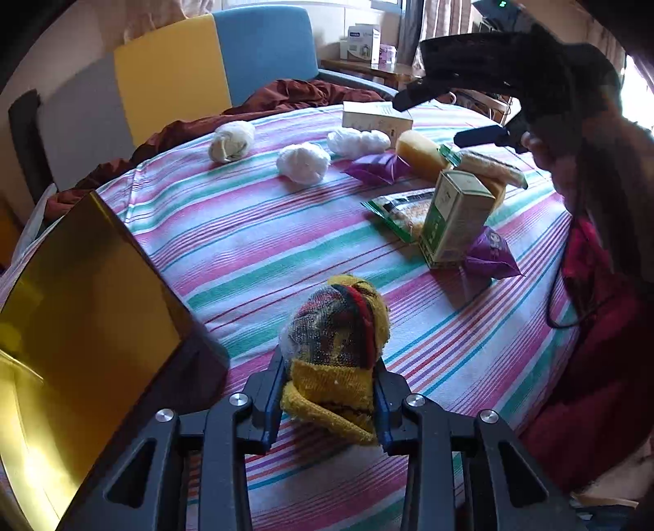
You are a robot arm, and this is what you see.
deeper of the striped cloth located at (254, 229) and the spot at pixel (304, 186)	spot at pixel (304, 186)
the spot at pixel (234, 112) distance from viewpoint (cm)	47.7
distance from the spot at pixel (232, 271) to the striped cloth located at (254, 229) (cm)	4.6
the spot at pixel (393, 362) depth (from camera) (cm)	14.4
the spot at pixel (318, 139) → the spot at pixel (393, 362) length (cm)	31.4
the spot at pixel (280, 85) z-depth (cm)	48.0
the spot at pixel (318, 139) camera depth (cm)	31.7
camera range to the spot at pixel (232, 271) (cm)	18.1
